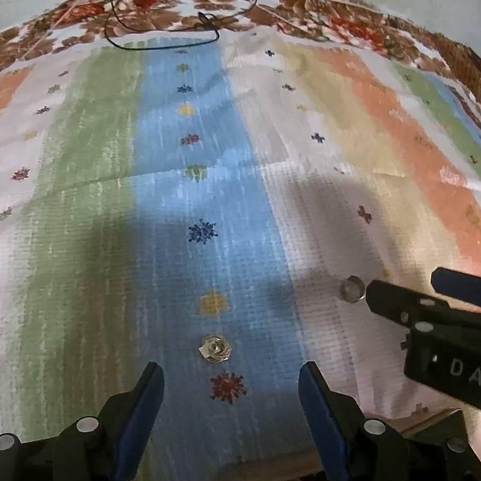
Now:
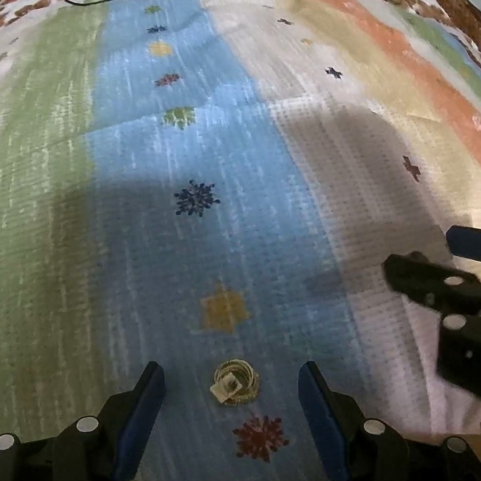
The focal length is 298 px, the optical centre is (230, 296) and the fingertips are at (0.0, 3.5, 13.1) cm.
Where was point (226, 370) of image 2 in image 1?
[211, 339]
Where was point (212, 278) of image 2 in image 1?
[208, 284]
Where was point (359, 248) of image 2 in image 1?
[309, 272]
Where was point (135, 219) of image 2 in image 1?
[162, 241]
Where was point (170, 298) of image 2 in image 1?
[180, 293]
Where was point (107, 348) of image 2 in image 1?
[134, 319]
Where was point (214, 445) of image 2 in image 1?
[197, 387]
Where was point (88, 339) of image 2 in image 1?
[122, 313]
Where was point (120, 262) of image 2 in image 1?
[149, 267]
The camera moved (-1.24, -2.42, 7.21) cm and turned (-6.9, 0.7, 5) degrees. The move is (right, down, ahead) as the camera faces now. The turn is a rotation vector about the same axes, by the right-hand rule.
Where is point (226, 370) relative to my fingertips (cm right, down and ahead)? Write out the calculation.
Match in image 1: (211, 339)
Lens distortion: small
With the camera's turn undone = (211, 339) rotated by (6.9, -0.7, -5) degrees = (210, 305)
Disparity in y = 305 − 370 = -65 px
Pixels from centre = 305 − 296 = 9 px
Depth = (focal length × move down − pixels from centre × move ahead) / disparity = (298 × (-2.42) − 9 × 7.21) / (-65) = (-721.16 − 64.89) / (-65) = -786.05 / (-65) = 12.1 cm
Right of the camera = (x − centre x) × depth / focal length = (226 − 230) × 12.1 / 298 = -0.2 cm
Down from the camera = (y − centre y) × depth / focal length = (370 − 296) × 12.1 / 298 = 3.0 cm
Offset = (right, down, depth) − fingertips = (-0.2, 3.0, 12.1) − (0.0, 3.5, 13.1) = (-0.2, -0.5, -1.0) cm
Between the fingers? yes
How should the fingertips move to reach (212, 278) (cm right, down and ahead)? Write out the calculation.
Match in image 1: (208, 284)
Lens distortion: small
With the camera's turn undone = (208, 284) rotated by (6.9, -0.7, -5) degrees = (201, 250)
Disparity in y = 250 − 278 = -28 px
Pixels from centre = 250 − 296 = -46 px
Depth = (focal length × move down − pixels from centre × move ahead) / disparity = (298 × (-2.42) − (-46) × 7.21) / (-28) = (-721.16 − (-331.66)) / (-28) = -389.5 / (-28) = 13.9 cm
Right of the camera = (x − centre x) × depth / focal length = (212 − 230) × 13.9 / 298 = -0.8 cm
Down from the camera = (y − centre y) × depth / focal length = (278 − 296) × 13.9 / 298 = -0.8 cm
Offset = (right, down, depth) − fingertips = (-0.8, -0.8, 13.9) − (0.0, 3.5, 13.1) = (-0.8, -4.3, 0.8) cm
Between the fingers? no
